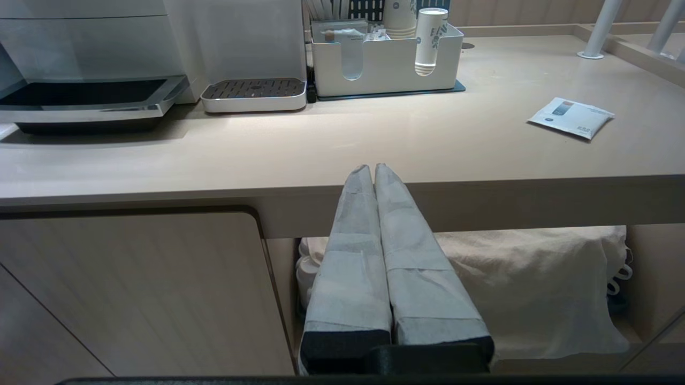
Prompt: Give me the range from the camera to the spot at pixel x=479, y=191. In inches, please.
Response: 18.6 in

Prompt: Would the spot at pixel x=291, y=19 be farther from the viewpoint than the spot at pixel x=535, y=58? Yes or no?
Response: No

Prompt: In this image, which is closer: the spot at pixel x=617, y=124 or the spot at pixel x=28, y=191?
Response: The spot at pixel x=28, y=191

